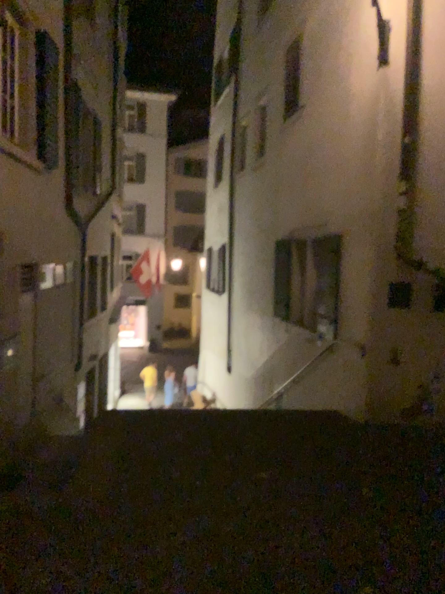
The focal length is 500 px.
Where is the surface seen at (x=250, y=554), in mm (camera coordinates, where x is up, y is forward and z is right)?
(-1542, 2906, 168)

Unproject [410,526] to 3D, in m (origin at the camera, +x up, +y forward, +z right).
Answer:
(-1.57, 3.31, 1.26)

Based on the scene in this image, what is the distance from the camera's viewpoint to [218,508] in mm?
3432

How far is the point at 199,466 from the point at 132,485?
62 cm

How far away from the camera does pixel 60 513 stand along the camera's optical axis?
10.8 feet

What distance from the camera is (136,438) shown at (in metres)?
4.84

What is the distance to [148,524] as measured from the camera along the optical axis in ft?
10.5

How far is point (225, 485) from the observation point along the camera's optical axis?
3793mm

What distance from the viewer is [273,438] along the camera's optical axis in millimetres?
4867

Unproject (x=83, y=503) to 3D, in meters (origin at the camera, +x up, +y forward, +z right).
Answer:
(-1.47, 3.43, -0.95)

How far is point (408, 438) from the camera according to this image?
4895 millimetres

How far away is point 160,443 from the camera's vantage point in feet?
15.4

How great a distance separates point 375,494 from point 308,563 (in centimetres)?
110

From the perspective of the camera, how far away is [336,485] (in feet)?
12.7
